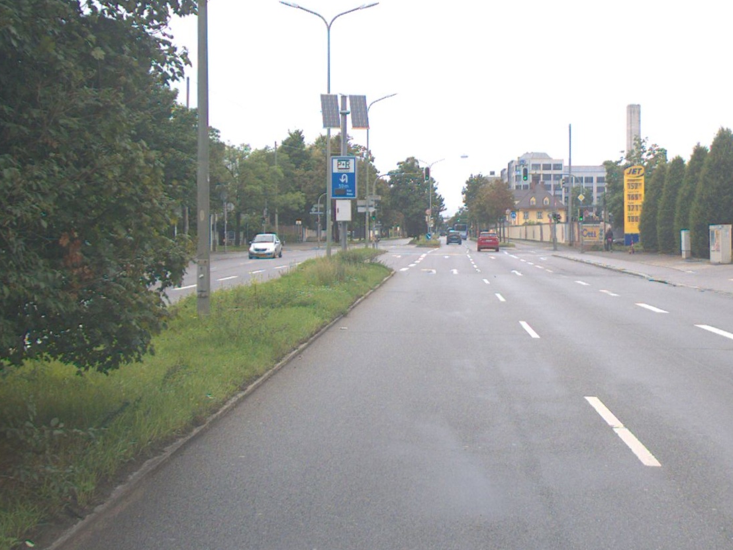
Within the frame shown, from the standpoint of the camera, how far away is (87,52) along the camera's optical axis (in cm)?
574

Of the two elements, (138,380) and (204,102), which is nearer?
(138,380)

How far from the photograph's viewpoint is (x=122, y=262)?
6.67 metres

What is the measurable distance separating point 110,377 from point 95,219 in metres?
2.33

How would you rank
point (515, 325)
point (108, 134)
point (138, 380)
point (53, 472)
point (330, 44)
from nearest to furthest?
point (53, 472)
point (108, 134)
point (138, 380)
point (515, 325)
point (330, 44)

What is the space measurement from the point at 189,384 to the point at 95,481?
2.66 metres

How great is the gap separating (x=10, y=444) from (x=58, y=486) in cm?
57

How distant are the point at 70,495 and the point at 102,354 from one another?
1659 millimetres

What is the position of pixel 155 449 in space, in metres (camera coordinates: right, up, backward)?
(-1.35, -1.06, -7.04)

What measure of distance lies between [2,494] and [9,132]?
1.71 m

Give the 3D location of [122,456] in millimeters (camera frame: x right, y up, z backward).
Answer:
(-1434, -1014, -6496)

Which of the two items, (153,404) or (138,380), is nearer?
(153,404)

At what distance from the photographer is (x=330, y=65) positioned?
44.2 metres

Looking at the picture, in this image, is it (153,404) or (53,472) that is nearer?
(53,472)

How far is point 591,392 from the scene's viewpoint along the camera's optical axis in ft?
34.2

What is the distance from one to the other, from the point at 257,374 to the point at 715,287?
83.5ft

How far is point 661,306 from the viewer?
24644mm

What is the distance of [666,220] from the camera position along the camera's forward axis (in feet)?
203

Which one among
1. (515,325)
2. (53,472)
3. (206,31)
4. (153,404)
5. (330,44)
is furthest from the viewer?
(330,44)

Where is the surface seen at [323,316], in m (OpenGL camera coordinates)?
(-0.67, -0.62, -17.06)

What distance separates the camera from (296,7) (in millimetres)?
44210

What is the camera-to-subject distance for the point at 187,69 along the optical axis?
6880mm

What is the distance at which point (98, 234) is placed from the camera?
6440 millimetres
